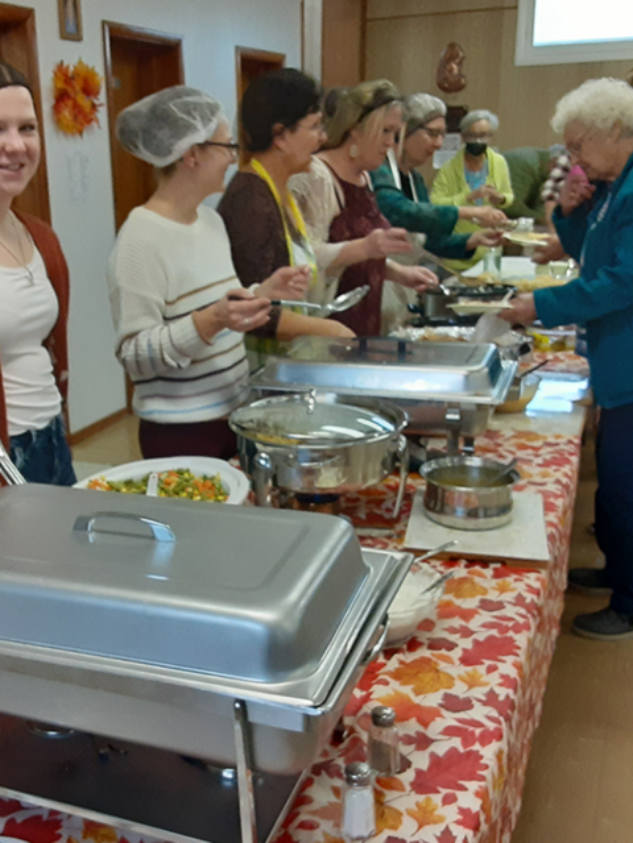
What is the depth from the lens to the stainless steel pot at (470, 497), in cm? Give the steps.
Edge pixels: (421, 476), (520, 476)
True size across the line of sight ≈ 14.2 cm
Apparent size = 520 - 421 = 99 px
Focal length ≈ 880 px
Depth = focal length · true size / apparent size = 880 · 14.2 / 99 = 126.2 cm
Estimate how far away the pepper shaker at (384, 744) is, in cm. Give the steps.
Edge pixels: (384, 705), (384, 775)
True size across the line of sight ≈ 6.3 cm
Apparent size = 775 - 705 = 70 px
Depth = focal length · true size / apparent size = 880 · 6.3 / 70 = 79.2 cm
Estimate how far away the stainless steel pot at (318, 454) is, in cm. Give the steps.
Edge pixels: (238, 445), (408, 458)
True size across the line of sight ≈ 24.1 cm
Apparent size = √((408 - 238)² + (458 - 445)²) = 170 px
Depth = focal length · true size / apparent size = 880 · 24.1 / 170 = 124.8 cm
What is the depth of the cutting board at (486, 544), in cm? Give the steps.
Edge pixels: (409, 515), (547, 534)
True size across the line of sight ≈ 19.5 cm
Apparent size = √((547 - 409)² + (534 - 515)²) = 139 px
Depth = focal length · true size / apparent size = 880 · 19.5 / 139 = 123.5 cm
